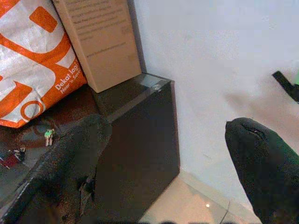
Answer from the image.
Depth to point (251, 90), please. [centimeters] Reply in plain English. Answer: Along the camera's viewing axis, point (251, 90) is 45.3 centimeters out.
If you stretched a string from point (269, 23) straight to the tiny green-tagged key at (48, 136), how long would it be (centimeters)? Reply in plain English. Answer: The vector from point (269, 23) to the tiny green-tagged key at (48, 136) has a length of 55.3 centimeters.
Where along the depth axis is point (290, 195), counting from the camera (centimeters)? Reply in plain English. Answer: The range from the camera to point (290, 195) is 6.1 centimeters.
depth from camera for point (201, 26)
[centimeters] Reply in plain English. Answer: The picture puts point (201, 26) at a depth of 45.2 centimeters.
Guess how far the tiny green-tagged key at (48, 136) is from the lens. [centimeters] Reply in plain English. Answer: Looking through the camera, the tiny green-tagged key at (48, 136) is about 48.4 centimeters away.
